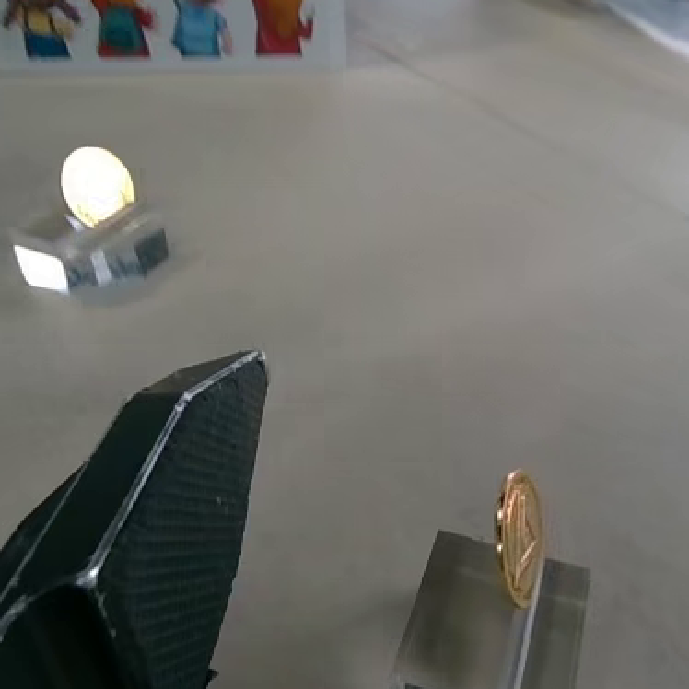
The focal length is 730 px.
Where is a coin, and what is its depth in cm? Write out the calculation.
Position in the image: (518, 513)
Edges: (519, 472), (519, 607)
Apparent size = 607 - 472 = 135 px
Actual size ≈ 2.6 cm
Depth = focal length * actual size / apparent size = 730 * 2.6 / 135 = 14.1 cm
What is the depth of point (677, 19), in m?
0.39
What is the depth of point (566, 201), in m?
0.28
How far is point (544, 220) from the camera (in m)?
0.26
